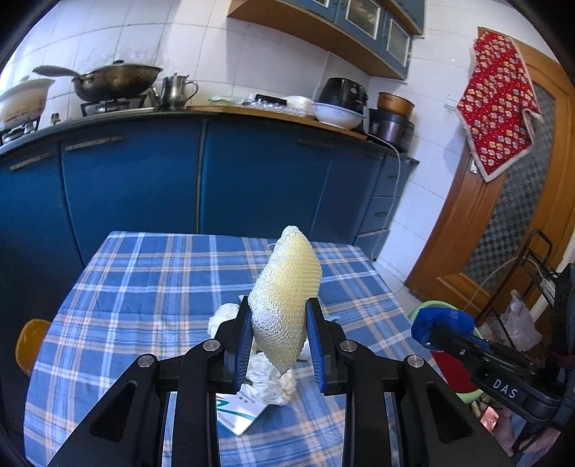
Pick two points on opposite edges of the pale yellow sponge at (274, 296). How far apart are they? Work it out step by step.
Actual size ≈ 2.8 cm
Edge pixels: (251, 290), (305, 305)
Size in the image = √((305 − 251)² + (305 − 290)²) = 56 px
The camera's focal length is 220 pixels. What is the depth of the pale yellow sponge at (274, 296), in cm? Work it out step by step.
Distance = focal length × actual size ÷ size in the image = 220 × 2.8 ÷ 56 = 11.0 cm
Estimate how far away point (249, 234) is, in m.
0.749
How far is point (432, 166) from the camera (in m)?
1.061
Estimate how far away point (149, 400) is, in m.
0.045
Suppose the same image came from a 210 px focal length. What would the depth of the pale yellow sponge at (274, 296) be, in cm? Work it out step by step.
Distance = focal length × actual size ÷ size in the image = 210 × 2.8 ÷ 56 = 10.5 cm
